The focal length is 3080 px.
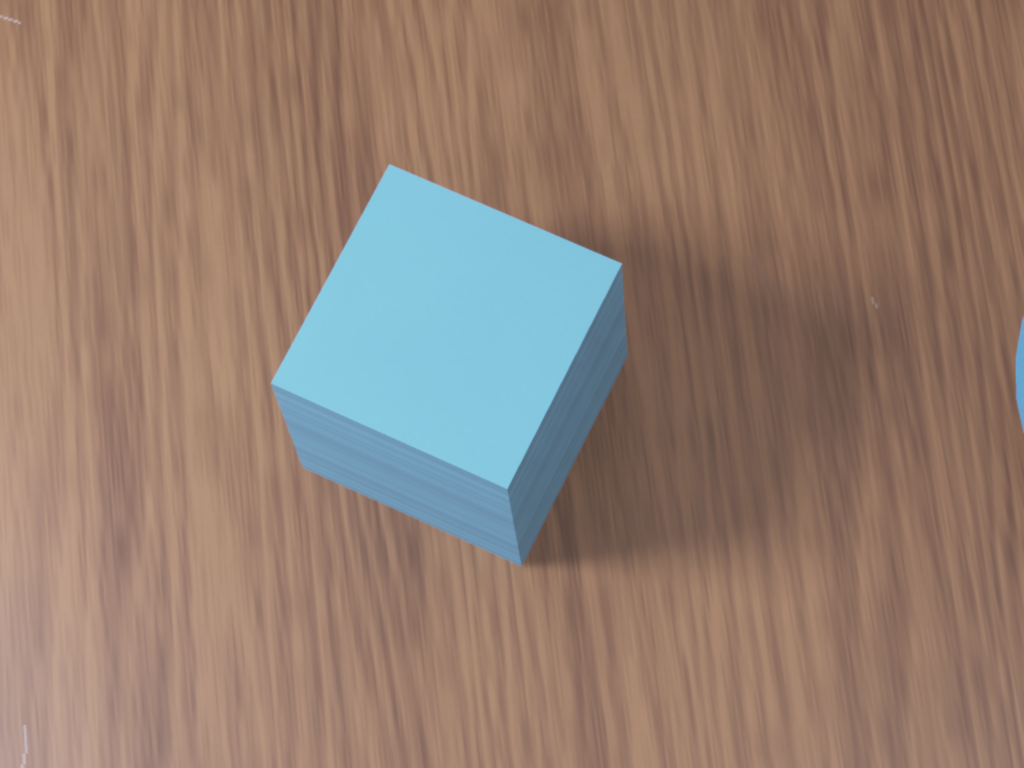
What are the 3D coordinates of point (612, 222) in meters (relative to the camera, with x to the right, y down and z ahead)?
(0.021, -0.034, 0.647)

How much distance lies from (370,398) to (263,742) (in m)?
0.08

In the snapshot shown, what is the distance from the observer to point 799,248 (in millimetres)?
643

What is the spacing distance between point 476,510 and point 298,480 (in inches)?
1.93

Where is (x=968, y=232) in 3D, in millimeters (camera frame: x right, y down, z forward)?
(95, -32, 642)

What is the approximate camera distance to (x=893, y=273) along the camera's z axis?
640 millimetres

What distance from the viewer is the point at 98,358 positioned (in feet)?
2.11

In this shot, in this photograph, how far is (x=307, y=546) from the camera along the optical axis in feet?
2.06

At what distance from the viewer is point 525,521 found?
606 millimetres

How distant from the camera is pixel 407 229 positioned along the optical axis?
1.951 feet

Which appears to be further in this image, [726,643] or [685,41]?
[685,41]

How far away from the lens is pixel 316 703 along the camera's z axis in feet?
2.02

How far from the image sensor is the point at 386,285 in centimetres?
59.1

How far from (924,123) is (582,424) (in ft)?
0.33

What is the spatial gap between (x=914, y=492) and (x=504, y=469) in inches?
3.74

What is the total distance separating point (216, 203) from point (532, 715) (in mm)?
131

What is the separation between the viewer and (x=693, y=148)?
652 mm

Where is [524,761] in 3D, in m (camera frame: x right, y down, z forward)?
(0.002, 0.075, 0.608)
